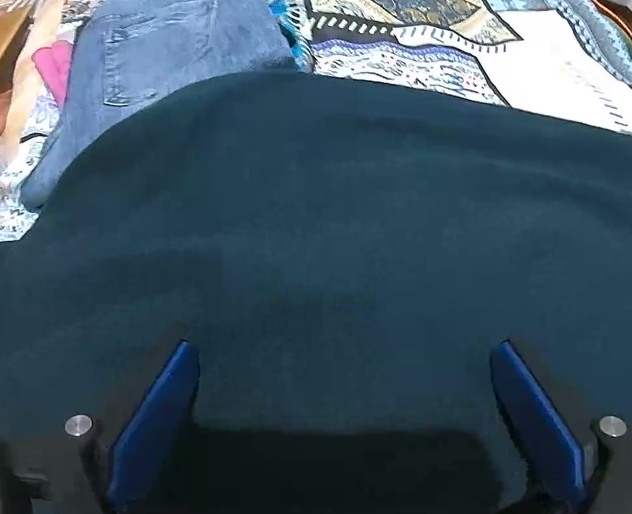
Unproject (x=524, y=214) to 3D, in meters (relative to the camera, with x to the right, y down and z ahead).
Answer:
(0.094, -0.018, 0.162)

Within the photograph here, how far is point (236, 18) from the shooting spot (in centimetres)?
27.5

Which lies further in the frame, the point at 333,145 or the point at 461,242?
the point at 333,145

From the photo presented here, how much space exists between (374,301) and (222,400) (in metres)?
0.062

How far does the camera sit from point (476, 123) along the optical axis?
193 millimetres

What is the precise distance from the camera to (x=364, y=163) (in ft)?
0.581

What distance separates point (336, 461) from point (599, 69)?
1.469ft

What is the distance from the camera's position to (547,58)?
323 millimetres

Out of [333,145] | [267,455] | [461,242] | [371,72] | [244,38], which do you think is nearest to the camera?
[267,455]

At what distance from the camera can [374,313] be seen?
13.6 centimetres

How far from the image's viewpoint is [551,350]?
12.6 centimetres

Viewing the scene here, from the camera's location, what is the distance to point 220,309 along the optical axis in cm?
14.1

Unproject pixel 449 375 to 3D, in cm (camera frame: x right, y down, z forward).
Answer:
(4.4, 4.0, 12.4)

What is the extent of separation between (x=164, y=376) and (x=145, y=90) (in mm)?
267

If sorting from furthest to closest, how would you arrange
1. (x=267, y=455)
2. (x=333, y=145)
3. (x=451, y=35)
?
(x=451, y=35) → (x=333, y=145) → (x=267, y=455)

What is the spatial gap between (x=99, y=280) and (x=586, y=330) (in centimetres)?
20.2

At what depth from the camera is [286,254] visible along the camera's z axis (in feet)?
0.497

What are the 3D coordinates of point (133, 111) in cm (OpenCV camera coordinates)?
(-14.2, -10.9, 27.0)

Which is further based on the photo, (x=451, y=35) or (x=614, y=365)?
(x=451, y=35)

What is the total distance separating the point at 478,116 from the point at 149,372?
19.9 cm

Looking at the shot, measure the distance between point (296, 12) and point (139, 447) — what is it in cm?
36.8

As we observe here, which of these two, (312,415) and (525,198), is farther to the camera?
(525,198)

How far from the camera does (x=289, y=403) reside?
0.121m
